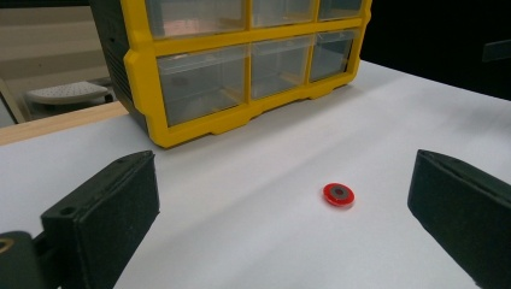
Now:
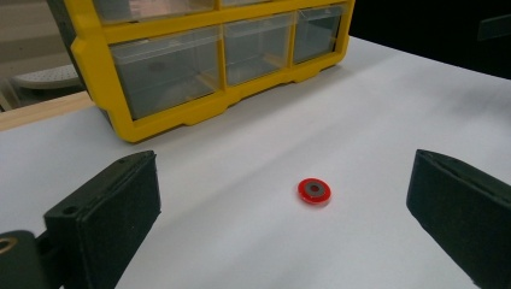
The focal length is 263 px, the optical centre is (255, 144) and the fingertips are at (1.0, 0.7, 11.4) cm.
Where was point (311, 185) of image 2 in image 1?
[335, 189]
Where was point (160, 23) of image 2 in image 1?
[200, 40]
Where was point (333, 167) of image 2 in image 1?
[354, 174]
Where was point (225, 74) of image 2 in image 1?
[250, 88]
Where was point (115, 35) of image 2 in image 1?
[162, 49]
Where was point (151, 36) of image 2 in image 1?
[191, 51]
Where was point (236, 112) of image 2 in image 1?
[258, 124]
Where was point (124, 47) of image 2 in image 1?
[168, 60]
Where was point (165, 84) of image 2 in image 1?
[191, 97]
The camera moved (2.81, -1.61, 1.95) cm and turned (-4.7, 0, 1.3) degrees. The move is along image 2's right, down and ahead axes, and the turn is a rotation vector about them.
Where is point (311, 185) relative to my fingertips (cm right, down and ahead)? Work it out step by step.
In image 1: (335, 189)
Lens distortion: small
With the camera's turn undone = (335, 189) rotated by (4.7, 0, -1.3) degrees = (335, 165)
Parallax in x = 335 - 311 = 24 px
Pixels from centre = 335 - 255 = 80 px
Depth = (focal length * move right - pixels from centre * move ahead) / parallax = (263 * 2.81 - 80 * 1.95) / 24 = (739.03 - 156) / 24 = 583.03 / 24 = 24.3 cm
Right of the camera = (x - centre x) * depth / focal length = (311 - 255) * 24.3 / 263 = 5.2 cm
Down from the camera = (y - centre y) * depth / focal length = (185 - 144) * 24.3 / 263 = 3.8 cm
Offset = (right, down, depth) - fingertips = (5.2, 3.8, 24.3) - (1.0, 0.7, 11.4) = (4.2, 3.1, 12.9) cm
Between the fingers? no
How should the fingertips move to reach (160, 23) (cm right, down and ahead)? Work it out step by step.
In image 1: (200, 40)
Lens distortion: small
With the camera's turn undone = (200, 40) rotated by (4.7, 0, -1.3) degrees = (195, 16)
Parallax in x = 195 - 160 = 35 px
Pixels from centre = 195 - 255 = -60 px
Depth = (focal length * move right - pixels from centre * move ahead) / parallax = (263 * 2.81 - (-60) * 1.95) / 35 = (739.03 - (-117)) / 35 = 856.03 / 35 = 24.5 cm
Right of the camera = (x - centre x) * depth / focal length = (160 - 255) * 24.5 / 263 = -8.8 cm
Down from the camera = (y - centre y) * depth / focal length = (23 - 144) * 24.5 / 263 = -11.3 cm
Offset = (right, down, depth) - fingertips = (-8.8, -11.3, 24.5) - (1.0, 0.7, 11.4) = (-9.8, -12.0, 13.1) cm
Between the fingers? no
